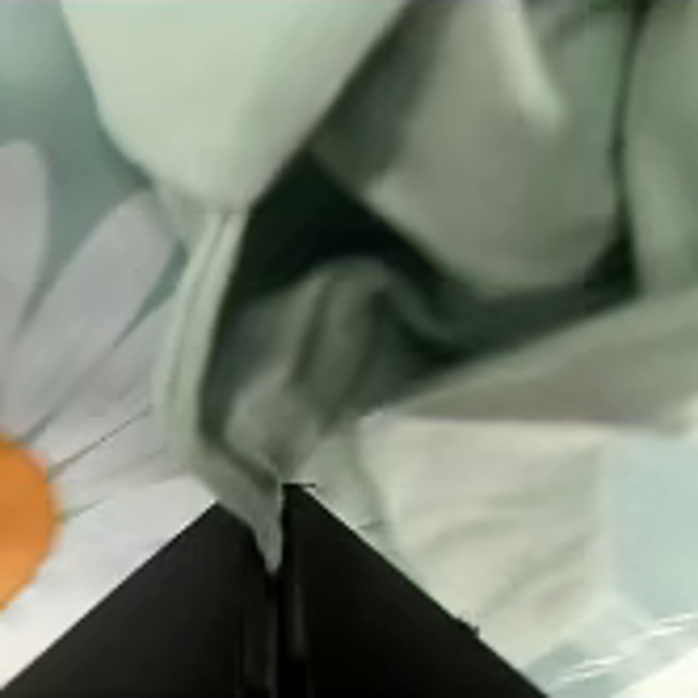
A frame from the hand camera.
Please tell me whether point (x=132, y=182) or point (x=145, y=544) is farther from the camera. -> Point (x=145, y=544) sits farther back.
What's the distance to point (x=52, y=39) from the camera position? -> I'd estimate 4.7 in.
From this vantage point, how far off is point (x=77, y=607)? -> About 6.4 in.
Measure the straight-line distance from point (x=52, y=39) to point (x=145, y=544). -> About 3.2 in, straight-line.
